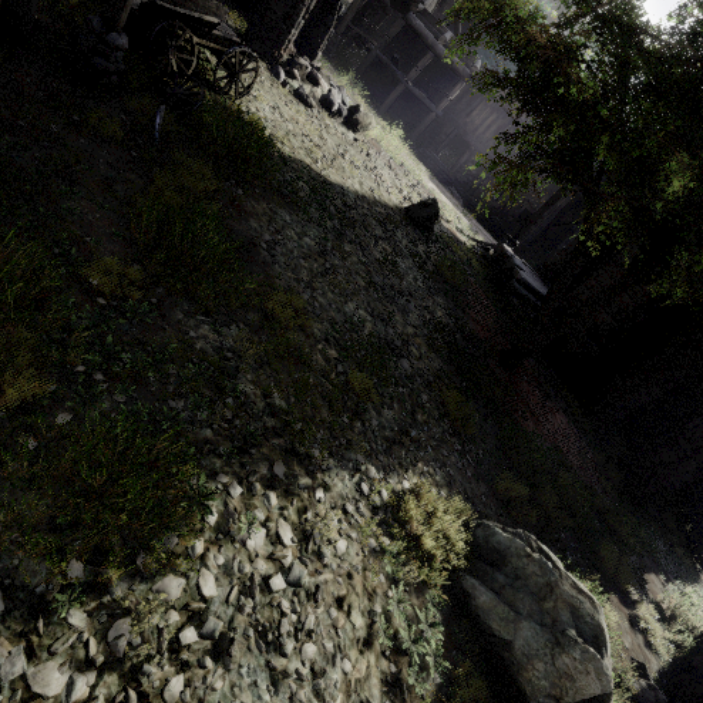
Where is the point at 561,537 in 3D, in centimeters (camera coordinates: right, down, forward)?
(365, 324, 848)

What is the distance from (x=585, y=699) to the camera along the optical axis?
5252 millimetres

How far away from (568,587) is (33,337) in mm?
6367

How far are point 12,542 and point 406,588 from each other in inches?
156

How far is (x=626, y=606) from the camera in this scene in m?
8.83

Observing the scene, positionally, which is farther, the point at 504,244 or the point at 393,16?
the point at 393,16

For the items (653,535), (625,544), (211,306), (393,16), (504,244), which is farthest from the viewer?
(393,16)

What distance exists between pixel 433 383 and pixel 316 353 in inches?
117

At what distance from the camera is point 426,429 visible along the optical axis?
736 centimetres

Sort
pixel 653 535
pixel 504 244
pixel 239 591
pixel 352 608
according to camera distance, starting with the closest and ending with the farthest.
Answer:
1. pixel 239 591
2. pixel 352 608
3. pixel 653 535
4. pixel 504 244

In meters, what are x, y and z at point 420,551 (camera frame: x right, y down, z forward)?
(0.80, 2.37, 5.60)

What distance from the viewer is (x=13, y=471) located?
3264 millimetres

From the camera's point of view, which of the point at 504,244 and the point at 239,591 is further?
the point at 504,244

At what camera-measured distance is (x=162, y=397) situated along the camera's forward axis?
448 centimetres

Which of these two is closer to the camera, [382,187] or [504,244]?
[382,187]

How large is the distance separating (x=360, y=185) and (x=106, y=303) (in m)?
10.3

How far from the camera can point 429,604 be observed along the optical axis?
17.6 ft

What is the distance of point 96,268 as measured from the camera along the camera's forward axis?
487cm

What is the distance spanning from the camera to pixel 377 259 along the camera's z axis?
35.4ft

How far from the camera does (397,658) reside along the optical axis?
15.6 ft

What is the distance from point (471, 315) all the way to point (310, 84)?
940 centimetres

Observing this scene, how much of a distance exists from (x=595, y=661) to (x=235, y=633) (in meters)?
3.82

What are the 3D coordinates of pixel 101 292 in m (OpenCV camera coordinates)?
(-2.80, -0.67, 4.85)
